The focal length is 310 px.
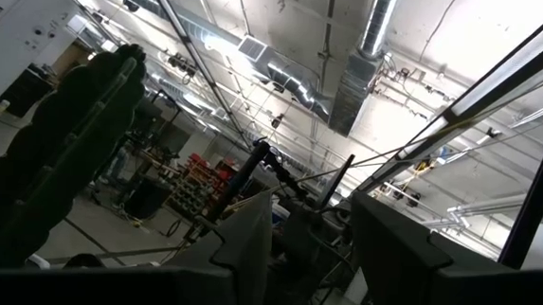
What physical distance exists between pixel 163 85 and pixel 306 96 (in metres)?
2.750

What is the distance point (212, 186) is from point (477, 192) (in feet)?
11.999

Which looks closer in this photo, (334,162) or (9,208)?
(9,208)

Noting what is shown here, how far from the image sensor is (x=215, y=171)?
16.035ft

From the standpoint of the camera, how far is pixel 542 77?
138.5 cm

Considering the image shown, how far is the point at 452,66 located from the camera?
92.02 inches

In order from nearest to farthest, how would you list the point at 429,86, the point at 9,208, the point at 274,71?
the point at 9,208, the point at 429,86, the point at 274,71

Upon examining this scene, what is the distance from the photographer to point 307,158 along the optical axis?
5217 mm

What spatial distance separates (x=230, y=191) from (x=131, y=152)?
348.6 centimetres

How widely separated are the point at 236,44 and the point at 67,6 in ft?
9.563

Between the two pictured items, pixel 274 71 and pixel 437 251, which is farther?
pixel 274 71

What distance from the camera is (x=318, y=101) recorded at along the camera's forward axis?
3.456m

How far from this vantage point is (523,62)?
1383mm

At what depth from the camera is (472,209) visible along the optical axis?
3.705m

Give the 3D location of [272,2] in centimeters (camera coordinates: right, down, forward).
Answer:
(1.2, -141.8, 287.9)

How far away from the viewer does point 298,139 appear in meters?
5.083

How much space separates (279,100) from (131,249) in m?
2.825

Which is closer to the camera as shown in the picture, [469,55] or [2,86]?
[469,55]

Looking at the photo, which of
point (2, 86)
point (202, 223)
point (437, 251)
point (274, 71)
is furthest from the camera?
point (2, 86)

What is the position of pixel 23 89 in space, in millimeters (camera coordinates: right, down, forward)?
(-3362, -857, 4269)

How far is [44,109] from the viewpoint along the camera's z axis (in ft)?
0.840

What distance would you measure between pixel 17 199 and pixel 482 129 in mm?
3261

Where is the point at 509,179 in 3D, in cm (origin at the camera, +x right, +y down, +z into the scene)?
(251.0, 28.4, 309.3)
